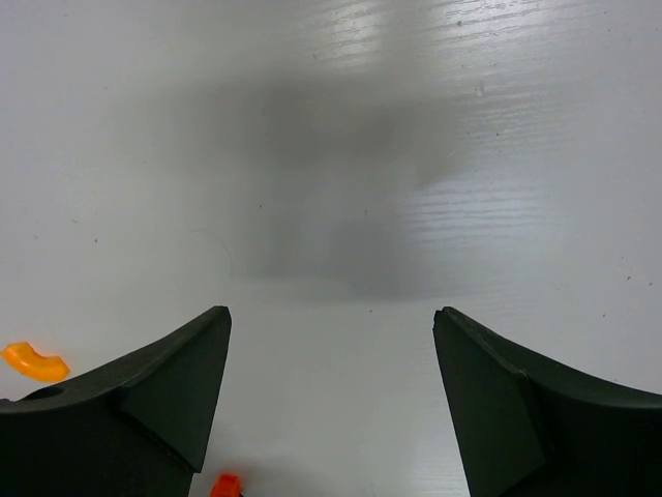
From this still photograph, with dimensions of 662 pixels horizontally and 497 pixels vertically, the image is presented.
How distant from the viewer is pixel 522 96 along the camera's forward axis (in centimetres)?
16.2

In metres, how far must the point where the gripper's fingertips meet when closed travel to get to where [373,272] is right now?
0.071

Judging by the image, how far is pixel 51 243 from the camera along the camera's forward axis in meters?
0.232

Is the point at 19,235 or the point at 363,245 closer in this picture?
the point at 363,245

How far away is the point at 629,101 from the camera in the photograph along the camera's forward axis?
15.8 centimetres

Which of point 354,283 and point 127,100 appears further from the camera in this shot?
point 354,283

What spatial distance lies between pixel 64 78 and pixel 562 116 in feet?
0.709

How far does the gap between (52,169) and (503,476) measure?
9.32 inches

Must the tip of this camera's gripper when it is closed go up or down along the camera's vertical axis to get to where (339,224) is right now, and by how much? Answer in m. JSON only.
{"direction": "up", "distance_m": 0.036}

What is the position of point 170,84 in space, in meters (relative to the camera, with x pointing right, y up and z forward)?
(-0.074, 0.074, 0.177)

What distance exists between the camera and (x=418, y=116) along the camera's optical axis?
0.562 ft

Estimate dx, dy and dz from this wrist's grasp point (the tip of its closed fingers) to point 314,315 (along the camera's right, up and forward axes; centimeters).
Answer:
(-1.1, -1.4, 8.7)

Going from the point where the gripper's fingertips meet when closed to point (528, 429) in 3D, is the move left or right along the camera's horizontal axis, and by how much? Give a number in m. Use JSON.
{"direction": "right", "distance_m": 0.039}

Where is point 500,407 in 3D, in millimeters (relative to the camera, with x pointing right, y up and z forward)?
(36, -34, 90)

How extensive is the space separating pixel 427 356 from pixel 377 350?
0.099 feet

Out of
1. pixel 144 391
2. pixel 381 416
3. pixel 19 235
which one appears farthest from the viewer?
pixel 381 416

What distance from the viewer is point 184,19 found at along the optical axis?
0.534 feet

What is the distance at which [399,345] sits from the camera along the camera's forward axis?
0.240 m

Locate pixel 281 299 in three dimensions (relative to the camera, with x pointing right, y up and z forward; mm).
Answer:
(-32, -26, 232)

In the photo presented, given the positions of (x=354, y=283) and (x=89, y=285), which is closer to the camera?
(x=354, y=283)

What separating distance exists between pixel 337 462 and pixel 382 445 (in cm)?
4.2

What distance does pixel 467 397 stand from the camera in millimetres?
113

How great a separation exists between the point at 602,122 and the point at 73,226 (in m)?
0.264

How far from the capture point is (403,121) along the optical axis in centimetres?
17.3

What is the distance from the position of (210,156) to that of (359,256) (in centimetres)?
8.8

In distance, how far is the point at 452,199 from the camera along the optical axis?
7.43 inches

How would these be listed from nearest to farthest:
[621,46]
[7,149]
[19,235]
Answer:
[621,46]
[7,149]
[19,235]
